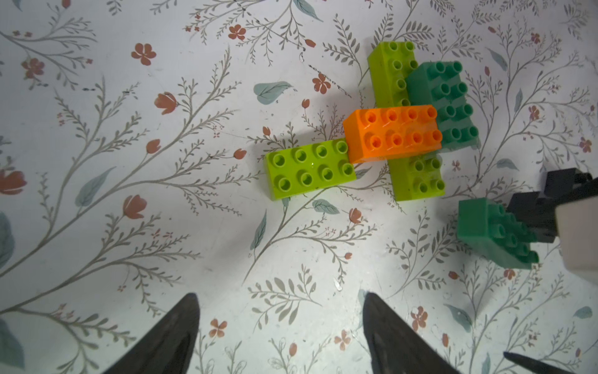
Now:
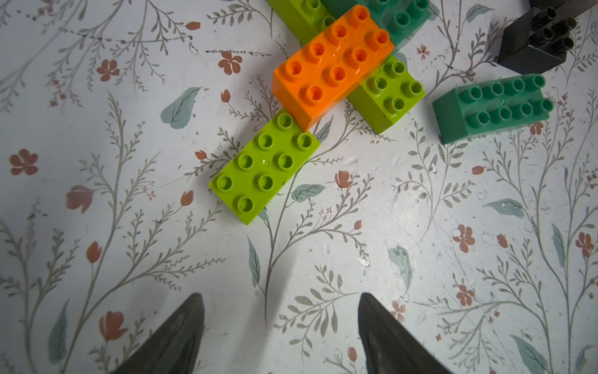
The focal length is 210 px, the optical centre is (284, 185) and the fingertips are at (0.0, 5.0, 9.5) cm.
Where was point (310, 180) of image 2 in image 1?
[331, 200]
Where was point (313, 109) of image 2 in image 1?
[367, 151]
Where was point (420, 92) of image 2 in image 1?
[441, 191]
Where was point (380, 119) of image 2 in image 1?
[403, 191]
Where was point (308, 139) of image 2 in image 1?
[350, 170]
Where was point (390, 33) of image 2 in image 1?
[443, 137]
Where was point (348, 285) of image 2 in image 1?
[317, 294]
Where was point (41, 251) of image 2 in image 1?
[118, 120]
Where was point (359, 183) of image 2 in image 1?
[365, 226]
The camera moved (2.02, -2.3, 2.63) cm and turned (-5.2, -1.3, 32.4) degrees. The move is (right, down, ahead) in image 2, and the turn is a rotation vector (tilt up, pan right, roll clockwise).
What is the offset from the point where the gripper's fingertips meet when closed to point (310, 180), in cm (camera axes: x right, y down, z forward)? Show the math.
Same point in image 1: (331, 200)
Lens distortion: small
With the camera's turn undone = (331, 200) rotated by (5.2, 1.3, -32.4) degrees = (331, 153)
Parallax in y = 153 − 180 = -27 px
Pixels from centre = 153 − 185 = -32 px
Depth = (focal length × move down − pixels from centre × move ahead) / parallax = (210 × (-2.3) − (-32) × 2.63) / (-27) = (-483 − (-84.16)) / (-27) = -398.84 / (-27) = 14.8 cm
Right of the camera = (x − centre x) × depth / focal length = (310 − 284) × 14.8 / 210 = 1.8 cm
Down from the camera = (y − centre y) × depth / focal length = (180 − 185) × 14.8 / 210 = -0.4 cm
From the fingertips = (right, down, depth) − fingertips = (1.8, -0.4, 14.8) − (0.0, 5.0, 9.5) = (1.8, -5.4, 5.3) cm
Between the fingers? no
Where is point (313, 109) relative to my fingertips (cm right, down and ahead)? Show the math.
Same point in image 1: (367, 151)
Lens distortion: small
With the camera's turn undone = (367, 151) rotated by (5.2, 1.3, -32.4) degrees = (337, 89)
Parallax in x = 337 − 313 = 24 px
Pixels from centre = 337 − 284 = 53 px
Depth = (focal length × move right − pixels from centre × move ahead) / parallax = (210 × 2.02 − 53 × 2.63) / 24 = (424.2 − 139.39) / 24 = 284.81 / 24 = 11.9 cm
Right of the camera ≈ 1.6 cm
Down from the camera ≈ -4.0 cm
From the fingertips = (right, down, depth) − fingertips = (1.6, -4.0, 11.9) − (0.0, 5.0, 9.5) = (1.6, -9.0, 2.4) cm
Between the fingers? no
